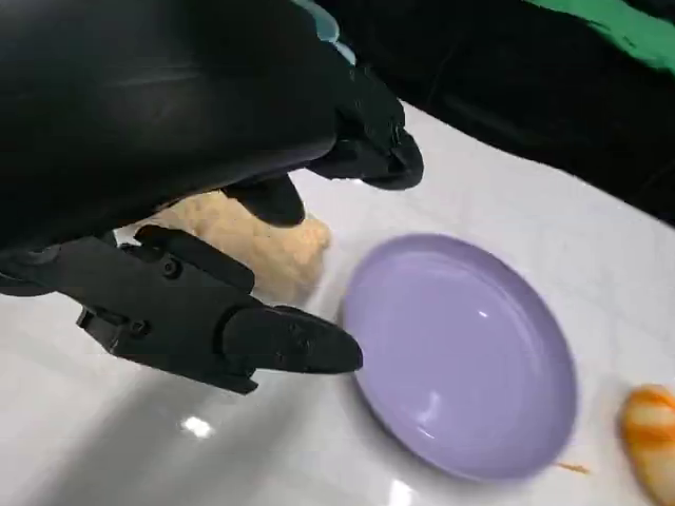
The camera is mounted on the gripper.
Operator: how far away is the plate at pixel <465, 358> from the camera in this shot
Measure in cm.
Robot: Depth: 33.2 centimeters.
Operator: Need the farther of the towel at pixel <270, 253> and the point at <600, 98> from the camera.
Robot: The point at <600, 98>, by depth.
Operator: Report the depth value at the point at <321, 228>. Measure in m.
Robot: The camera is 0.324 meters from the point at <321, 228>.
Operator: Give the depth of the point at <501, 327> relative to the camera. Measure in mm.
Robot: 361 millimeters.
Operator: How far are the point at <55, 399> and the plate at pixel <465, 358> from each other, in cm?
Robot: It's about 27.9 centimeters.
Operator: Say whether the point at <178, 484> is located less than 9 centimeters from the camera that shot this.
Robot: No.
